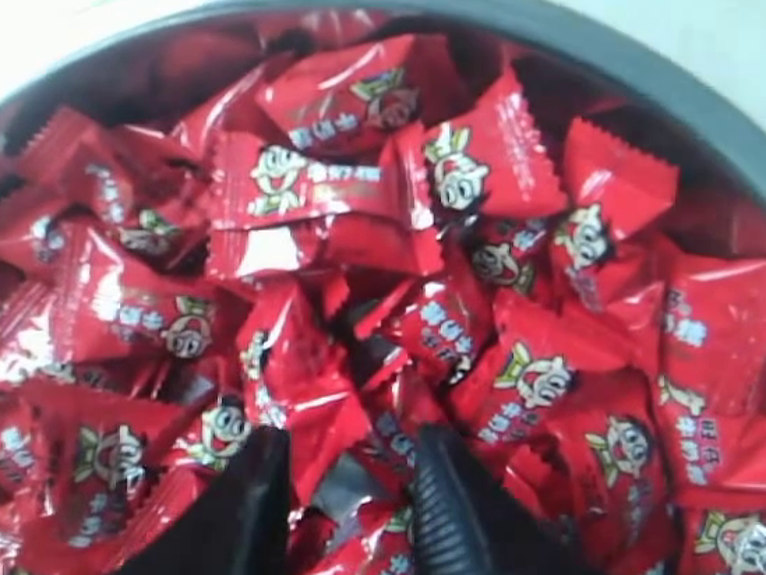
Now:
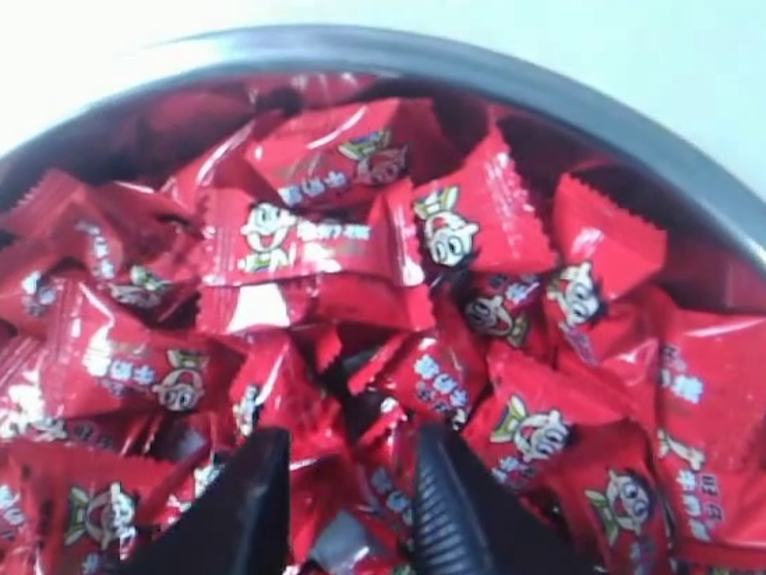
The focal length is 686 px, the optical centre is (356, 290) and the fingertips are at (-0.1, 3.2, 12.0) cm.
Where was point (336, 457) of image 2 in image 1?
[342, 402]
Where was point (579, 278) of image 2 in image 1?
[588, 220]
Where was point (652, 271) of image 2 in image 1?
[662, 210]
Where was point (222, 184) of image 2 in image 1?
[232, 128]
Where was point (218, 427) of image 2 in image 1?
[226, 372]
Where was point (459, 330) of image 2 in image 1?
[466, 276]
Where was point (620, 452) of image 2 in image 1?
[621, 399]
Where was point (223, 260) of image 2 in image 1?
[233, 203]
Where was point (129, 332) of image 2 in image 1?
[137, 278]
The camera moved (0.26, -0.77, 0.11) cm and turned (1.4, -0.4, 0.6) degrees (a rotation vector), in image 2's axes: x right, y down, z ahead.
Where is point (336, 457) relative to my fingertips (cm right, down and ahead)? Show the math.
In image 1: (342, 402)
Lens distortion: small
With the camera's turn undone = (342, 402) rotated by (-1.4, 0.4, -0.6) degrees = (348, 419)
Parallax in y = 419 − 457 = -38 px
Pixels from centre = 419 − 290 = 129 px
Depth = (focal length × move down − pixels from centre × move ahead) ÷ parallax = (686 × (-0.77) − 129 × 0.11) ÷ (-38) = (-528.22 − 14.19) ÷ (-38) = -542.41 ÷ (-38) = 14.3 cm
Right of the camera = (x − centre x) × depth ÷ focal length = (336 − 356) × 14.3 ÷ 686 = -0.4 cm
Down from the camera = (y − centre y) × depth ÷ focal length = (457 − 290) × 14.3 ÷ 686 = 3.5 cm
Offset = (right, down, depth) − fingertips = (-0.4, 3.5, 14.3) − (-0.1, 3.2, 12.0) = (-0.3, 0.3, 2.3) cm
Between the fingers? no
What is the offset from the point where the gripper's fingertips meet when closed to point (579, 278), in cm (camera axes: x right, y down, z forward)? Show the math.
In image 1: (588, 220)
Lens distortion: small
With the camera's turn undone = (588, 220) rotated by (-1.4, 0.4, -0.6) degrees = (592, 234)
Parallax in y = 234 − 278 = -44 px
Pixels from centre = 234 − 290 = -56 px
Depth = (focal length × move down − pixels from centre × move ahead) ÷ parallax = (686 × (-0.77) − (-56) × 0.11) ÷ (-44) = (-528.22 − (-6.16)) ÷ (-44) = -522.06 ÷ (-44) = 11.9 cm
Right of the camera = (x − centre x) × depth ÷ focal length = (579 − 356) × 11.9 ÷ 686 = 3.9 cm
Down from the camera = (y − centre y) × depth ÷ focal length = (278 − 290) × 11.9 ÷ 686 = -0.2 cm
Offset = (right, down, depth) − fingertips = (3.9, -0.2, 11.9) − (-0.1, 3.2, 12.0) = (4.0, -3.4, -0.1) cm
Between the fingers? no
